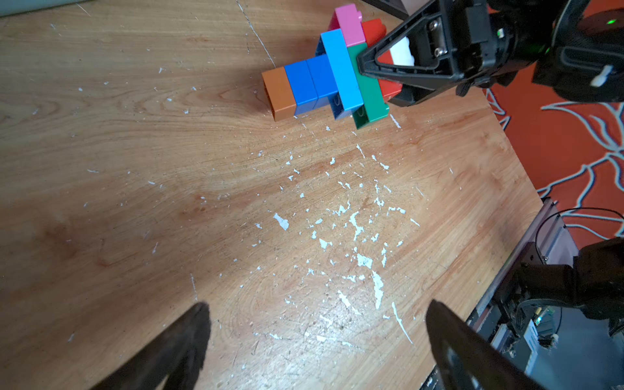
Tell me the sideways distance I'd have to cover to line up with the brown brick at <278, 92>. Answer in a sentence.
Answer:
In the left-right direction, the brown brick at <278, 92> is displaced from the claw by 3.3 centimeters left.
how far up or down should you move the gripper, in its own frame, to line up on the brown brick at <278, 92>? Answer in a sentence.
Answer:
The TCP, moving up or down in gripper coordinates to center on the brown brick at <278, 92>, needs to go 7.1 centimeters up.
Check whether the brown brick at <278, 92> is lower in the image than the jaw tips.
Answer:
No.
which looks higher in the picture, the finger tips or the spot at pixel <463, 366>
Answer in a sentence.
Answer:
The finger tips are higher in the picture.
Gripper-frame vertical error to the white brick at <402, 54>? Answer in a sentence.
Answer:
The up/down offset of the white brick at <402, 54> from the tool axis, in gripper coordinates, is 10.1 centimeters up.
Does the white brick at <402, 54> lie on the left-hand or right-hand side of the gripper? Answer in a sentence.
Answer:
From the hand's current position, the white brick at <402, 54> is to the right.
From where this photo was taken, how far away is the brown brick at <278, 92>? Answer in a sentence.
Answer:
Measured from the camera, the brown brick at <278, 92> is 19.4 centimeters away.
